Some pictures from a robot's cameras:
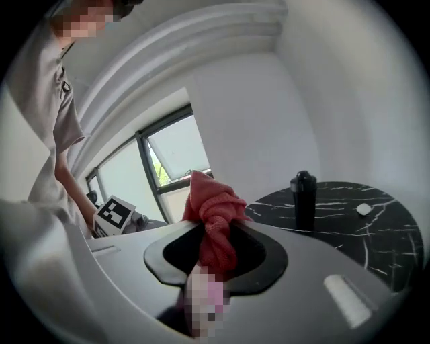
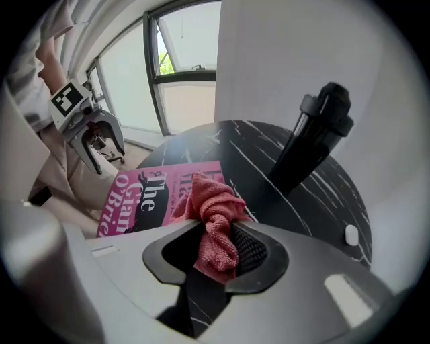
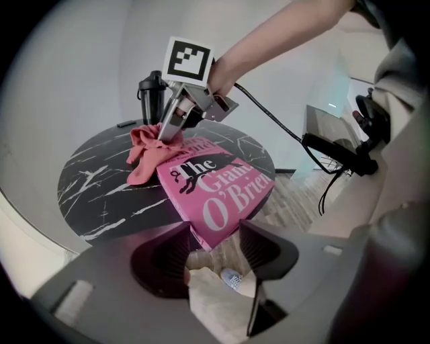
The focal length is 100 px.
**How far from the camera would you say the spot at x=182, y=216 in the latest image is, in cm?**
11.2 centimetres from the camera.

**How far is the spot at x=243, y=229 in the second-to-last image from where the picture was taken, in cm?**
It's about 7.8 centimetres away.

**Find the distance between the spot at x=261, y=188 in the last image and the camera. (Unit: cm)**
It's 16.1 centimetres away.

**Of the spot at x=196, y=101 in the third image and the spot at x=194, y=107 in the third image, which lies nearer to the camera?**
The spot at x=196, y=101 in the third image, by the look of it.

